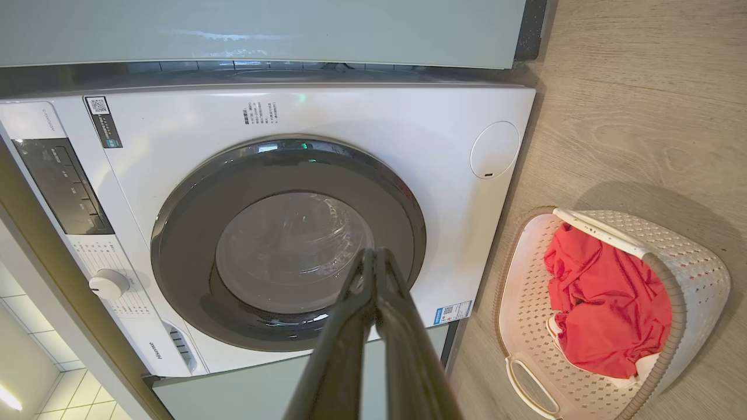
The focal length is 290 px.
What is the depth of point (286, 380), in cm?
72.2
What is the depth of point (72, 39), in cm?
33.4
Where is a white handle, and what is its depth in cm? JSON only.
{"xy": [605, 232], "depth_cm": 29.2}
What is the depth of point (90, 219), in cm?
42.8
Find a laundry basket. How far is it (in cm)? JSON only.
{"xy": [585, 395], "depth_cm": 40.3}
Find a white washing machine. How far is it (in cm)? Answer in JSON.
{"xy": [219, 181], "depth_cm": 41.6}
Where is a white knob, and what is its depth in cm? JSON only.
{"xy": [110, 284], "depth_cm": 46.6}
